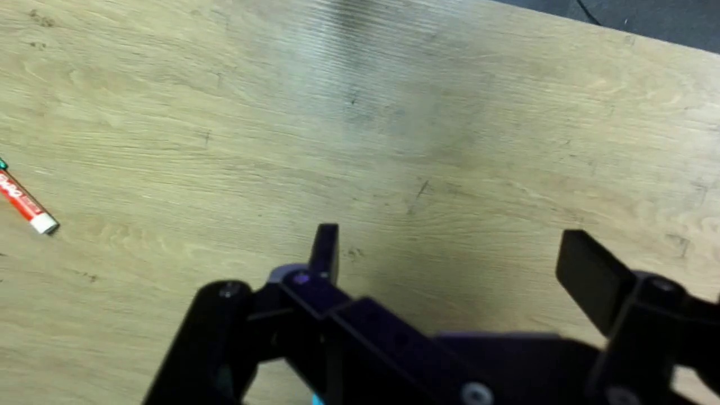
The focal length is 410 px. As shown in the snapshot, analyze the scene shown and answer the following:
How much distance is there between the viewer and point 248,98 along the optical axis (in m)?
0.434

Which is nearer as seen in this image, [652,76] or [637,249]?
[652,76]

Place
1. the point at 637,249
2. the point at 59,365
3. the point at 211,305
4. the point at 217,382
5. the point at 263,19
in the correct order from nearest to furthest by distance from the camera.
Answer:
the point at 217,382 < the point at 211,305 < the point at 263,19 < the point at 637,249 < the point at 59,365

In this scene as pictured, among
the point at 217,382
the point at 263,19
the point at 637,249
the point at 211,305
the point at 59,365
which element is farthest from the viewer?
the point at 59,365

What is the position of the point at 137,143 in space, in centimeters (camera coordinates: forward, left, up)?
(44.4, 24.3, 6.5)

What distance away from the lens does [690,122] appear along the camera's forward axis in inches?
16.96

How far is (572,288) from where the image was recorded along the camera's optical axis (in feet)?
0.491

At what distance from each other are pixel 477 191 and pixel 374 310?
37.6 centimetres

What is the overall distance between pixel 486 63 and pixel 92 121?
41.8cm

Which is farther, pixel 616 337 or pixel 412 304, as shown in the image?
pixel 412 304

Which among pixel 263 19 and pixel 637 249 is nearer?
pixel 263 19

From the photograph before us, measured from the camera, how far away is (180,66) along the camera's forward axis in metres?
0.429

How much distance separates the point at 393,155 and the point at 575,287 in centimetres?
30.9

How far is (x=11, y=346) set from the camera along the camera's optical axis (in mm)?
491

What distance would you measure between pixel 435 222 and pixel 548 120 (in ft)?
0.521

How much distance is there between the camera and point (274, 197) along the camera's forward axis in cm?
45.3

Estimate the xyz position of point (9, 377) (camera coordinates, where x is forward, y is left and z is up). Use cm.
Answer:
(49.8, 42.6, -21.0)

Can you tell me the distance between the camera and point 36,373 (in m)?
0.497

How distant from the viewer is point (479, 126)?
435mm

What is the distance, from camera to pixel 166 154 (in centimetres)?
44.6

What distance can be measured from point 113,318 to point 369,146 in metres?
0.357

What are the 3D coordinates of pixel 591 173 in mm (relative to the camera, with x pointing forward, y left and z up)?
(442, -244, 32)

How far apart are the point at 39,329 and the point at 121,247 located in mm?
148
